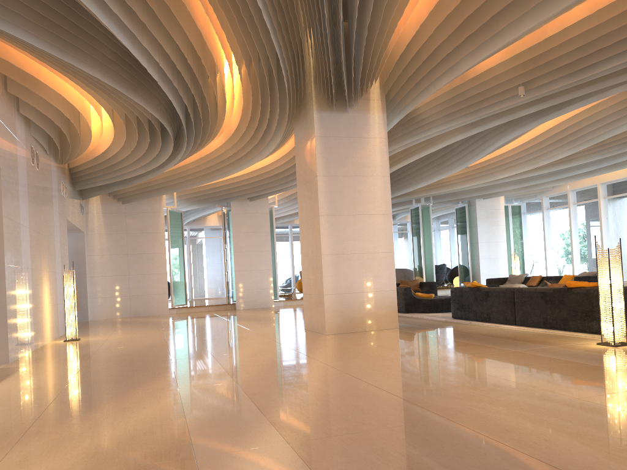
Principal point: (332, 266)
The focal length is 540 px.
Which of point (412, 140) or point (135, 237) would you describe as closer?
point (412, 140)

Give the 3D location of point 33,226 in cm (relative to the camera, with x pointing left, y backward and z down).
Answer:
(497, -905, -67)

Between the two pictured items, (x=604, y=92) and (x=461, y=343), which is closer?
(x=461, y=343)

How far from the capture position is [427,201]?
21.0 meters

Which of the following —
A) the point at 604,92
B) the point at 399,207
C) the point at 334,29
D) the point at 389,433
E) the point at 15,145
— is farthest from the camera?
the point at 399,207

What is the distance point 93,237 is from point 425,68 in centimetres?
1258

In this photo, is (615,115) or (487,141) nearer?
(615,115)

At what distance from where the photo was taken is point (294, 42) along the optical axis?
6868 millimetres

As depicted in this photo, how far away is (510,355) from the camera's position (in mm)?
5530

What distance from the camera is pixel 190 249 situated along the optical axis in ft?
80.2

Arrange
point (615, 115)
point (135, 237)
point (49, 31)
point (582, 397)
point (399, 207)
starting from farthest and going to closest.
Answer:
point (399, 207)
point (135, 237)
point (615, 115)
point (49, 31)
point (582, 397)

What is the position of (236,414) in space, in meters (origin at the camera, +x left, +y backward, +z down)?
(0.66, -3.73, 1.02)

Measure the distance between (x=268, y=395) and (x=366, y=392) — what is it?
78 centimetres

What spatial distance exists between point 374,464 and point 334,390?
5.77 feet

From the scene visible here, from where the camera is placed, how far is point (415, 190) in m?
18.7

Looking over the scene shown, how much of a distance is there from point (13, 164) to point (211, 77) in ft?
10.3

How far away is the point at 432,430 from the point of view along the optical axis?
309cm

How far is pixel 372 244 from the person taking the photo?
8.78m

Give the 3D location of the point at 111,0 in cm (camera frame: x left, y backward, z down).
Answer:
(211, -520, -254)

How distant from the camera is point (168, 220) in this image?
17.3m

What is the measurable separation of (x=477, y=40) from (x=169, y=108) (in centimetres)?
499

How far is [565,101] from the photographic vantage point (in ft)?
30.4

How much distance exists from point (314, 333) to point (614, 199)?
13.4 metres
